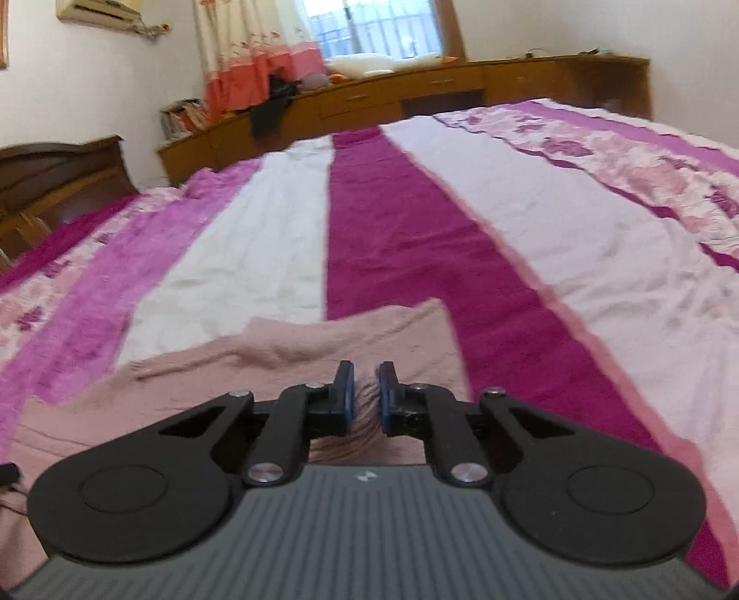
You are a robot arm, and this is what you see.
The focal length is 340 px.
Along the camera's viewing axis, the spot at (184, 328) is 34.9 cm out.
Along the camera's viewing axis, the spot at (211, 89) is 200.7 cm out.
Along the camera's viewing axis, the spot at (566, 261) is 27.1 cm out.
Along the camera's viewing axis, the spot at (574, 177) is 41.0 cm out.
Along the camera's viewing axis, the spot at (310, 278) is 37.2 cm out.
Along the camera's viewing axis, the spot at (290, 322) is 31.5 cm out.
